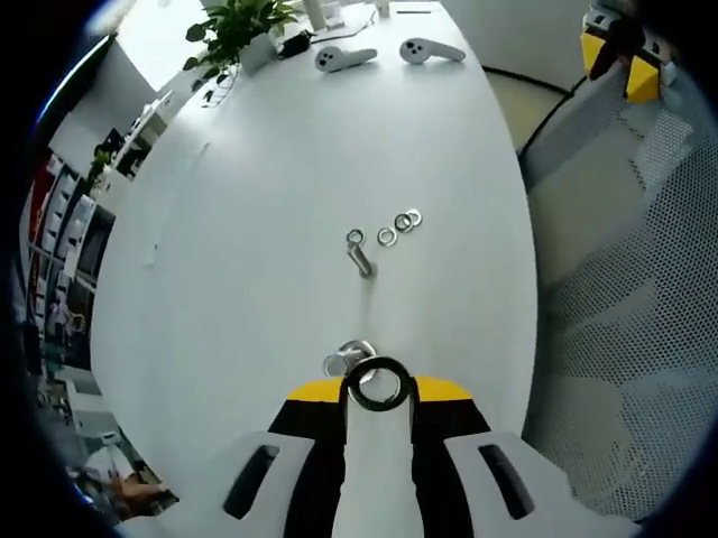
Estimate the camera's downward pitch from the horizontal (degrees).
68
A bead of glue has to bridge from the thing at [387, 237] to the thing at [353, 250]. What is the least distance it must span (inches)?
1.1
